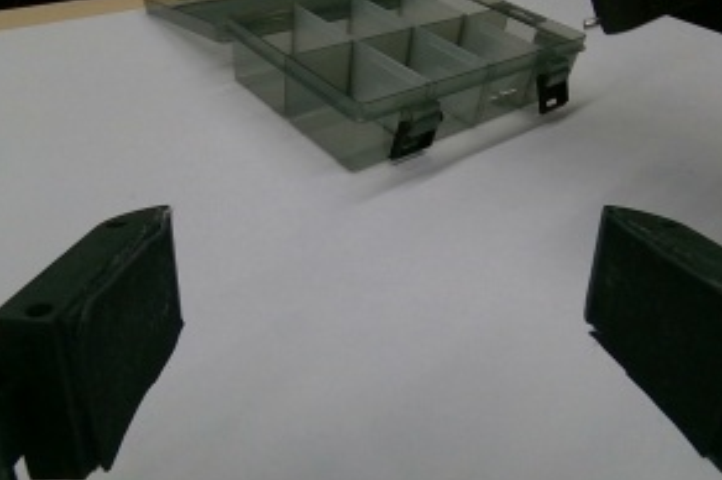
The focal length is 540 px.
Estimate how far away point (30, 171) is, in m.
0.262
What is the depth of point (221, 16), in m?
0.399
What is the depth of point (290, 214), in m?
0.255
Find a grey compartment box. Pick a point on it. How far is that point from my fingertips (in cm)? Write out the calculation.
Where the fingertips would meet: at (399, 247), depth ≈ 11.2 cm
Grey compartment box: at (411, 77), depth ≈ 28.8 cm
Ahead = object depth − fingertip depth = 28.8 − 11.2 = 17.6 cm
Right of the fingertips ≈ 2.2 cm
Down from the fingertips ≈ -8.8 cm
Straight-line distance = √(ahead² + right² + down²) = √(17.6² + 2.2² + (-8.8)²) = 19.8 cm
